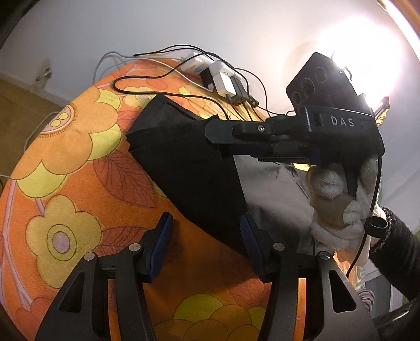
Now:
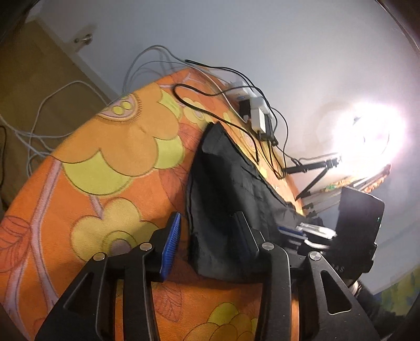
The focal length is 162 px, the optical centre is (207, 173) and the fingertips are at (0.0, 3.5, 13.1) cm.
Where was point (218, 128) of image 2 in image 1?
[158, 100]
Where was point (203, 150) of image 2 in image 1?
[138, 127]
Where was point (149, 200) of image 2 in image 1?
[83, 191]
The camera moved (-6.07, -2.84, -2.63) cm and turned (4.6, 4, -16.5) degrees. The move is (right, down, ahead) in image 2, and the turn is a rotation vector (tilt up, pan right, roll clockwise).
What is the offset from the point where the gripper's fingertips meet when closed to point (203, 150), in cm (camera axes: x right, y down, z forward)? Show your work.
Match in image 1: (138, 127)
Lens distortion: small
With the camera's turn undone = (138, 127) rotated by (-4.6, -4, 16.5) degrees = (141, 120)
Parallax in x = 141 − 203 = -62 px
Pixels from centre = 141 − 207 = -66 px
Depth = (focal length × move right − pixels from centre × move ahead) ÷ parallax = (162 × (-6.07) − (-66) × (-2.63)) ÷ (-62) = (-983.34 − 173.58) ÷ (-62) = -1156.92 ÷ (-62) = 18.7 cm
Right of the camera = (x − centre x) × depth ÷ focal length = (203 − 207) × 18.7 ÷ 162 = -0.5 cm
Down from the camera = (y − centre y) × depth ÷ focal length = (150 − 173) × 18.7 ÷ 162 = -2.7 cm
Offset = (right, down, depth) − fingertips = (-0.5, -2.7, 18.7) − (0.0, 3.5, 13.1) = (-0.5, -6.2, 5.6) cm
Would closing now pinch that exact spot? no
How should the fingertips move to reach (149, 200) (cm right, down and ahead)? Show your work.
Match in image 1: (83, 191)
Lens distortion: too large to triangulate
Depth ≈ 11.8 cm
Right of the camera ≈ -4.4 cm
Down from the camera ≈ 2.1 cm
Offset = (right, down, depth) − fingertips = (-4.4, 2.1, 11.8) − (0.0, 3.5, 13.1) = (-4.4, -1.4, -1.3) cm
Would closing now pinch that exact spot? maybe
